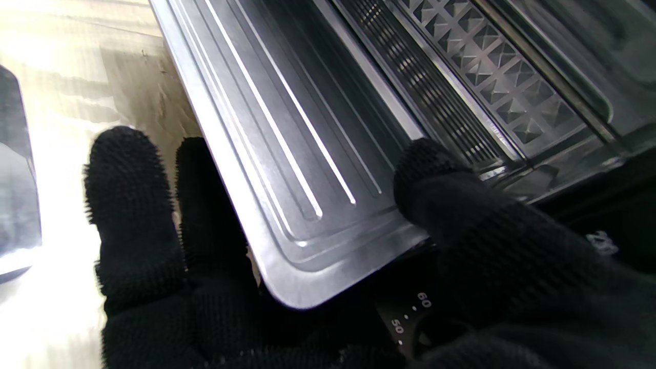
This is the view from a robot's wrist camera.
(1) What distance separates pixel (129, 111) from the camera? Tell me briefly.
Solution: Pixel (129, 111) has a depth from the camera of 16.7 cm.
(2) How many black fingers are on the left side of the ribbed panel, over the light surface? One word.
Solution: Two
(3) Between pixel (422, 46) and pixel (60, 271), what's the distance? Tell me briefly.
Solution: Between pixel (422, 46) and pixel (60, 271), the distance is 30.5 cm.
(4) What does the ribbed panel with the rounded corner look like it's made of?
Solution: It looks like shiny metal.
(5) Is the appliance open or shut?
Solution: It's open, with the inside showing.
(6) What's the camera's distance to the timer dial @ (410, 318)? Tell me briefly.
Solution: From the viewpoint of this photo, the timer dial @ (410, 318) is 11.4 cm away.
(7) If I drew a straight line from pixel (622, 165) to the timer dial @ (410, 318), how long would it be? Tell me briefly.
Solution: Between pixel (622, 165) and the timer dial @ (410, 318), the distance is 8.4 cm.
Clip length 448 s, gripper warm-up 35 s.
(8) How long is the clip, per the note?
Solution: 448 s
